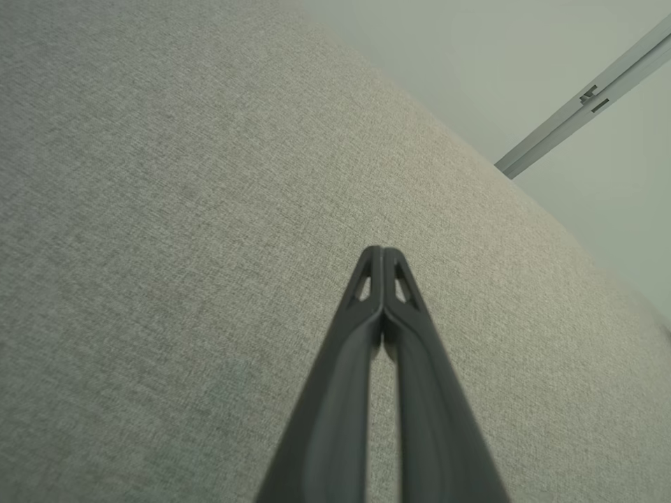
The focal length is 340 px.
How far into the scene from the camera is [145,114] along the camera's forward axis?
0.640 ft

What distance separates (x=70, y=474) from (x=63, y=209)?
0.338ft

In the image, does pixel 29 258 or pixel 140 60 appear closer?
pixel 29 258

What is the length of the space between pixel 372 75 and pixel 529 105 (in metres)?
0.454

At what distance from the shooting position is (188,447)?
0.459 feet

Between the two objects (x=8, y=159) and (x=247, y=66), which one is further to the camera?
(x=247, y=66)

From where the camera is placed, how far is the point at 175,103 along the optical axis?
20.9 centimetres

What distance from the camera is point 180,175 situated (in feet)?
0.612

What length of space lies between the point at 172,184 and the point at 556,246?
39.6 cm

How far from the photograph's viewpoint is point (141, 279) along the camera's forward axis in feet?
0.511

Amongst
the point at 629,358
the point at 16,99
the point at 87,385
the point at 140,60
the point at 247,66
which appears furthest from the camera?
the point at 629,358

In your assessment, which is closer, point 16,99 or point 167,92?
point 16,99

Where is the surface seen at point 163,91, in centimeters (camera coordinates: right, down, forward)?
(-10.3, -9.6, 20.9)

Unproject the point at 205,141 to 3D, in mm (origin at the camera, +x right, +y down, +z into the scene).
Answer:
(-75, -64, 205)

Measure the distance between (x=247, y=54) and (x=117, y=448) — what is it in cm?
26.4

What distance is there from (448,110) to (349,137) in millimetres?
519

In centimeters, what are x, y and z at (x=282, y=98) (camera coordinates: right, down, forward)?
(-4.0, -11.6, 25.9)

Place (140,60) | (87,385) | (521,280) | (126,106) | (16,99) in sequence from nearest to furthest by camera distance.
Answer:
1. (87,385)
2. (16,99)
3. (126,106)
4. (140,60)
5. (521,280)

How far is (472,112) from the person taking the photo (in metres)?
0.680

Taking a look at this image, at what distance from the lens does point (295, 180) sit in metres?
0.221

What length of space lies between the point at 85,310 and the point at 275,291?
3.06 inches

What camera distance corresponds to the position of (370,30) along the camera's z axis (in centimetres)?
63.6

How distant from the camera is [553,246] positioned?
373 millimetres
